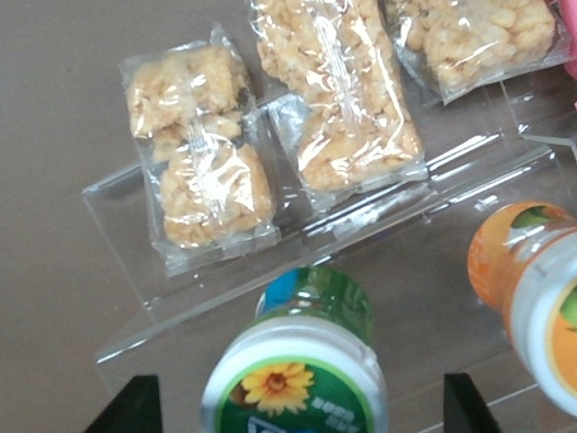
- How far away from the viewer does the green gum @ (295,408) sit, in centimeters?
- 14.0 centimeters or so.
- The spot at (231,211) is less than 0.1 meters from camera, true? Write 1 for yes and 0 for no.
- 0
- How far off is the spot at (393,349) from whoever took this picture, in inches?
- Approximately 12.2 inches.
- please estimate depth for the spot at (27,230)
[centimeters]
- Close to 33.3 centimeters.
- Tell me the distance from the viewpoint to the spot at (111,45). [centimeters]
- It's about 30.7 centimeters away.
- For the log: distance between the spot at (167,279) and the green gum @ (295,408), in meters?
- I get 0.202 meters.
